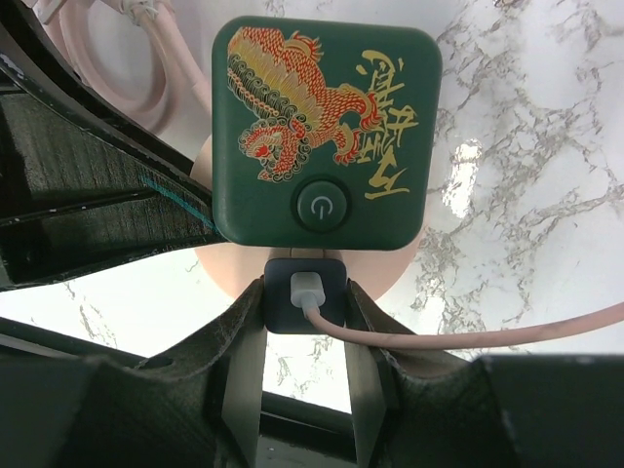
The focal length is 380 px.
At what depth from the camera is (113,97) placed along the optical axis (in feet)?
0.703

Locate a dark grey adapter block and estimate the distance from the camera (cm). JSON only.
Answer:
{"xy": [277, 306], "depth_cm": 13.0}

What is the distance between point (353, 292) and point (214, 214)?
52 millimetres

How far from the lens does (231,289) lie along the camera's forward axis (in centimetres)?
16.2

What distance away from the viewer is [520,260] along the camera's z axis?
183 mm

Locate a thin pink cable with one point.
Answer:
(468,337)

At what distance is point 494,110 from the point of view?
167 millimetres

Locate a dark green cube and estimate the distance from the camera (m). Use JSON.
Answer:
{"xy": [327, 127], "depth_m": 0.104}

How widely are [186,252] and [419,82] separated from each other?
175 millimetres

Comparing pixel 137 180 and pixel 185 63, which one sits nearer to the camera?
pixel 137 180

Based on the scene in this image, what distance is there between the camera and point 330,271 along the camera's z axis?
130mm

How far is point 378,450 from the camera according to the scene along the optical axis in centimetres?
7.8

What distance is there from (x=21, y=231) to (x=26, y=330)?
0.753 ft

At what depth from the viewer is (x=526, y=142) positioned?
0.549ft

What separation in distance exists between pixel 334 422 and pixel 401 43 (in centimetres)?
22.6

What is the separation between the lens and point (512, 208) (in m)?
0.177

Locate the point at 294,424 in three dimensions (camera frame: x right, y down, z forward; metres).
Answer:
(-0.010, 0.128, 0.256)

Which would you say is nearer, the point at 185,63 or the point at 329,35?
the point at 329,35

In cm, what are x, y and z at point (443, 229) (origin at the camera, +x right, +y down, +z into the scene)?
(6.6, -0.3, 18.8)
